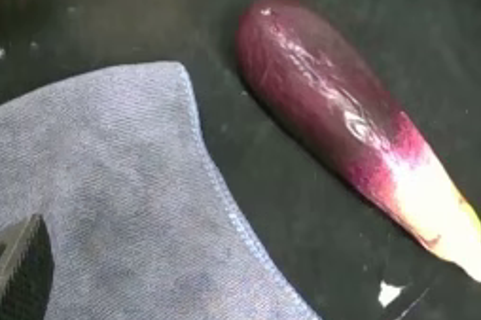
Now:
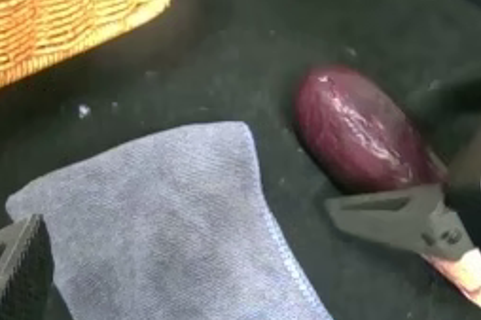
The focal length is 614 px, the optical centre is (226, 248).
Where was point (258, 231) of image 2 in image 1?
[198, 183]
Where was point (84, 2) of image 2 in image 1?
out of view
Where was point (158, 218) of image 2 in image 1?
[81, 171]
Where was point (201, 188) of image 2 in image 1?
[131, 136]
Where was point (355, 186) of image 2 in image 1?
[303, 130]
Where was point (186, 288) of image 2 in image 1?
[116, 248]
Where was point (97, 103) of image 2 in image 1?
[12, 43]
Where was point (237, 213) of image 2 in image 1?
[174, 163]
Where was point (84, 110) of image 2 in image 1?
out of view
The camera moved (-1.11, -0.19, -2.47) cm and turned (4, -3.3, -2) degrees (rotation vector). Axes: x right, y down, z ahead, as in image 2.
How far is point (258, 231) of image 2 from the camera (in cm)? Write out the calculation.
Same point in image 1: (198, 183)
Lens distortion: small
Without the rotation = (198, 183) rotated by (-4, 3.3, 2) degrees = (235, 226)
Parallax in x = 235 − 258 = -23 px
Pixels from centre = 235 − 226 = 9 px
Depth = (focal length × move right − pixels from centre × move ahead) ÷ parallax = (614 × (-1.11) − 9 × (-2.47)) ÷ (-23) = (-681.54 − (-22.23)) ÷ (-23) = -659.31 ÷ (-23) = 28.7 cm
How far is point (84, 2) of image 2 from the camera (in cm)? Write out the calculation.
Same point in image 1: out of view, so can't triangulate
Depth ≈ 27.4 cm
